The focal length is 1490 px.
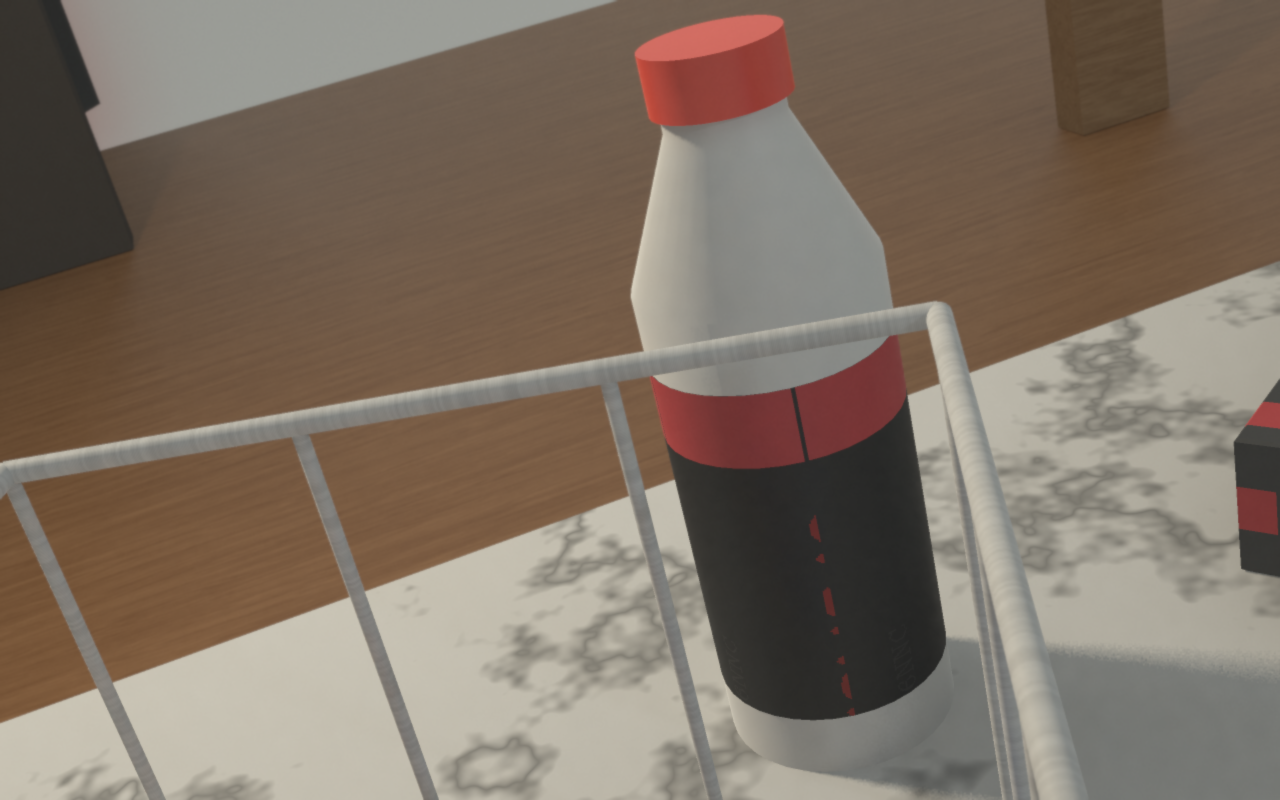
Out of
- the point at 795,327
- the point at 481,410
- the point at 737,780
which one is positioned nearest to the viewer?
the point at 795,327

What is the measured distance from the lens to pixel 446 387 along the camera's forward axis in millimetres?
270

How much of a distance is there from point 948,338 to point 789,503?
7.8cm

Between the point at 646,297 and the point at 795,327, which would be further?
the point at 646,297

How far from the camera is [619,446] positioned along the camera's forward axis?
27.2cm

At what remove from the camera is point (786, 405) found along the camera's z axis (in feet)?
0.987

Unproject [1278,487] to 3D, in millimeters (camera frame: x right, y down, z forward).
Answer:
(153, 21, 357)

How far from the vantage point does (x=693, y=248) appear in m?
0.296

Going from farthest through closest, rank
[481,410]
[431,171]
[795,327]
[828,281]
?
[431,171] > [481,410] > [828,281] > [795,327]

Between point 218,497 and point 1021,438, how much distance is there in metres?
1.806

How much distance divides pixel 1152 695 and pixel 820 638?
0.265 ft

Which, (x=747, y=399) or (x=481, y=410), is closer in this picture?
(x=747, y=399)

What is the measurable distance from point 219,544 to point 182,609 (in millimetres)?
152

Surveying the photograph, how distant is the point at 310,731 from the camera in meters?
0.402

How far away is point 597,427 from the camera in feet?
6.704

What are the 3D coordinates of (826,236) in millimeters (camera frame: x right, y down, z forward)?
(37, -32, 296)

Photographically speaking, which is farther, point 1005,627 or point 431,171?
point 431,171

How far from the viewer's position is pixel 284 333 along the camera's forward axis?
8.762 feet

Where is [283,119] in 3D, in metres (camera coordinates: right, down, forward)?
(-1.034, -0.813, 4.333)

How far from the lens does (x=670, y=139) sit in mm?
299

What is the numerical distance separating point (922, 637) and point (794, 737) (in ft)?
0.122

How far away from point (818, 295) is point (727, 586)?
73mm

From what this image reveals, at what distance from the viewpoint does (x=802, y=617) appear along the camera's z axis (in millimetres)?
323
